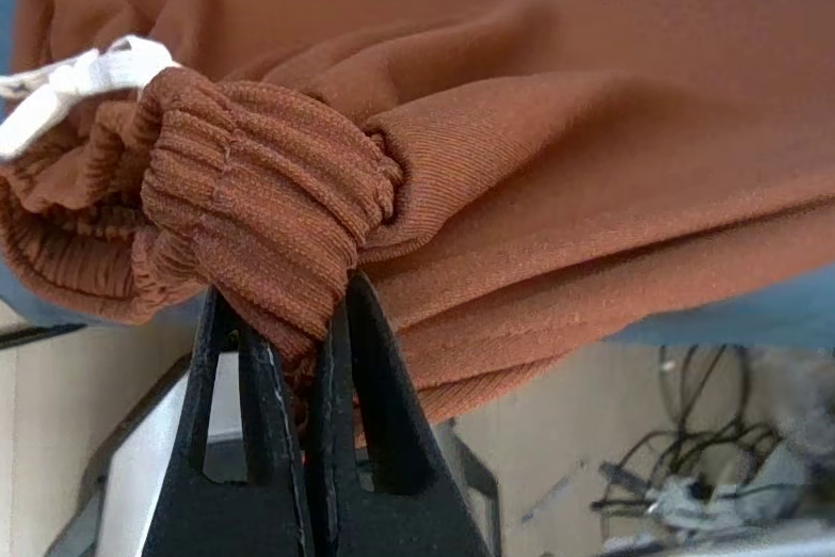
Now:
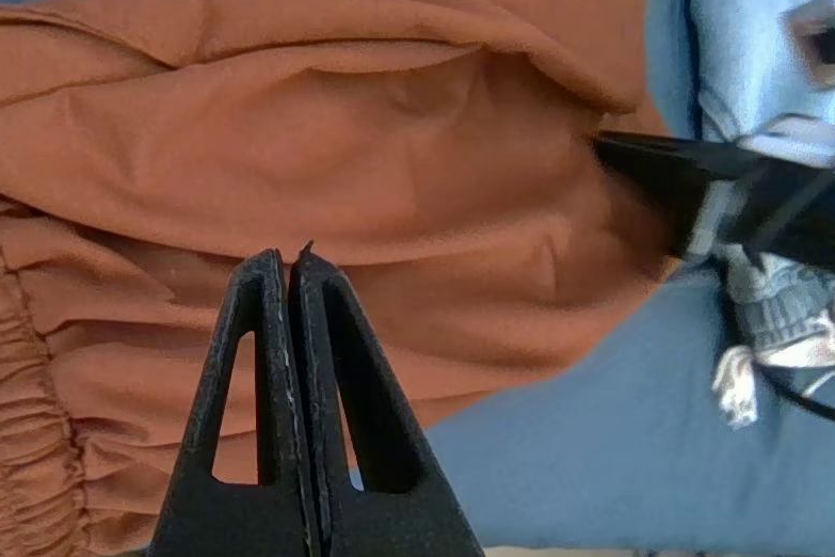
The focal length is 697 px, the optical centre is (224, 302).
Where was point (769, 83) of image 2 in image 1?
out of view
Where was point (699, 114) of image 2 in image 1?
out of view
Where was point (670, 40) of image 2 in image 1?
out of view
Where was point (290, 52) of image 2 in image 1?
out of view
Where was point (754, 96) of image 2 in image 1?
out of view
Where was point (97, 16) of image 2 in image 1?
out of view
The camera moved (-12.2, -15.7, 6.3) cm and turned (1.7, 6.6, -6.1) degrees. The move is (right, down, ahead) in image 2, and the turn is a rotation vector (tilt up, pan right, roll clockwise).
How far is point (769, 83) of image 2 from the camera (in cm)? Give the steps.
In image 1: out of view, so can't triangulate
Estimated depth ~ 47.2 cm
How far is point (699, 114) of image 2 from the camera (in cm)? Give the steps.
In image 1: out of view, so can't triangulate
Estimated depth ~ 46.4 cm
